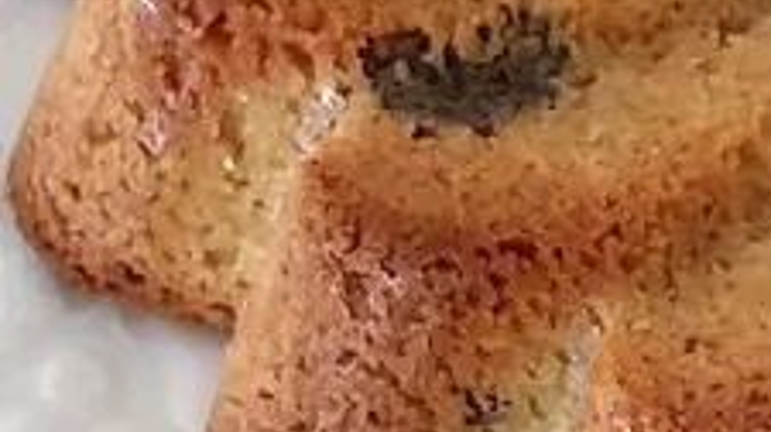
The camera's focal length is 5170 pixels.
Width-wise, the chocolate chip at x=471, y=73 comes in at 11 millimetres.
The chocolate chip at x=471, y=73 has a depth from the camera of 517 millimetres.
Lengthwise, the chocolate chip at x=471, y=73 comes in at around 20 millimetres.
